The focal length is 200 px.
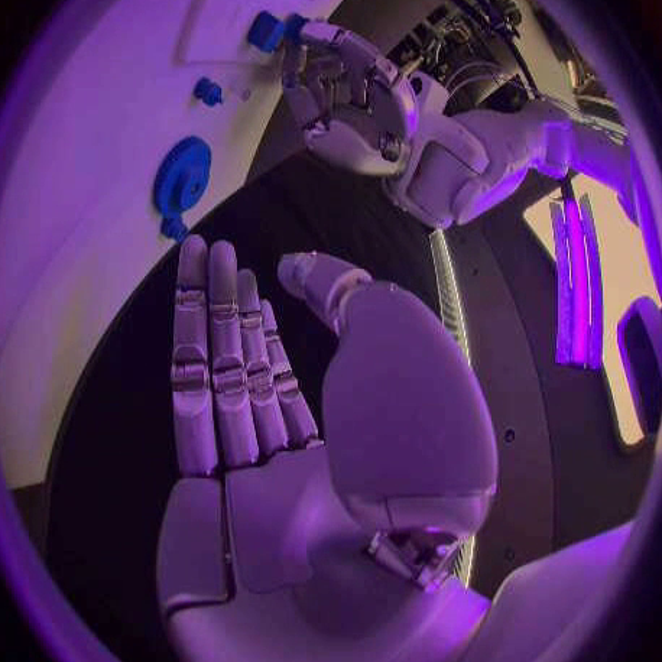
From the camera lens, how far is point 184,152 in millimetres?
97

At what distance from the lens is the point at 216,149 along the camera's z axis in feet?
0.469

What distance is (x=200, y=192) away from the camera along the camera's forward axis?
0.446 ft

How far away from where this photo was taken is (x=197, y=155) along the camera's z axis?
109 mm
